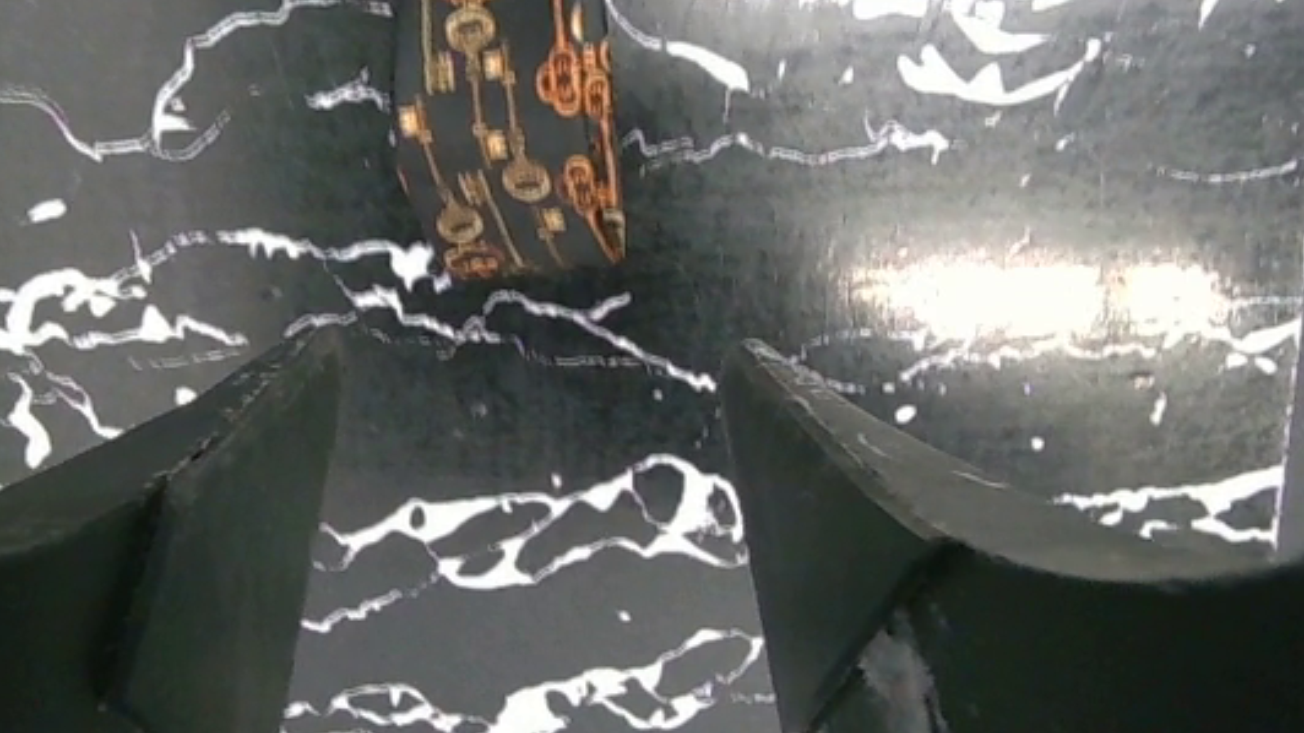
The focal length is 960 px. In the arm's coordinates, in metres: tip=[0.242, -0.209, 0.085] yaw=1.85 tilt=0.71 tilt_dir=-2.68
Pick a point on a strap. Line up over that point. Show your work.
Strap: pixel (508, 167)
Spot straight below the gripper: (588, 267)
Error right in the picture ≈ -0.011 m
Error up in the picture ≈ 0.027 m
Picture right, in the arm's axes = (cos(yaw), sin(yaw)) = (cos(1.85), sin(1.85)) = (-0.276, 0.961)
Picture up, in the arm's axes = (-sin(yaw), cos(yaw)) = (-0.961, -0.276)
Move = error right · picture right + error up · picture up = -0.011 · (-0.276, 0.961) + 0.027 · (-0.961, -0.276) = (-0.023, -0.018) m
Target = tip + move = (0.242, -0.209) + (-0.023, -0.018) = (0.219, -0.227) m
Length of the move = √((-0.023)² + (-0.018)²) = 0.029 m
Lined up already (within 0.02 m)? 0.029 ≥ 0.02, so no
